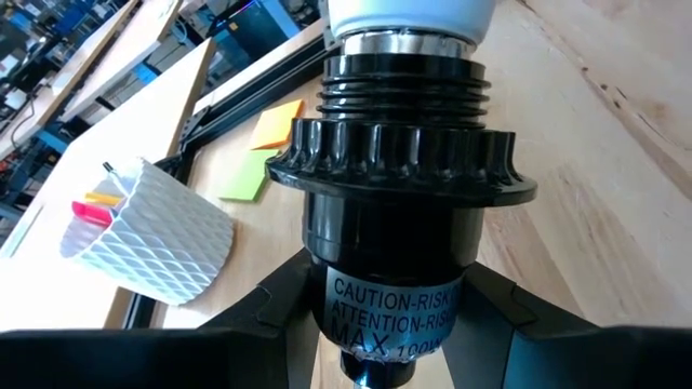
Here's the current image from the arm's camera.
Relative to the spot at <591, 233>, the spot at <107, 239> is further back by 7.8 cm.
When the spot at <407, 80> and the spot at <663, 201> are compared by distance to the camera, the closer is the spot at <407, 80>.
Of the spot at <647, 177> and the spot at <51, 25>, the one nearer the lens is the spot at <647, 177>.
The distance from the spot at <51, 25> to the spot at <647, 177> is 494.5 cm.
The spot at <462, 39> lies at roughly 7.0 cm from the camera.
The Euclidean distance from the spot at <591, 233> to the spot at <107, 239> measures 36.2 cm.
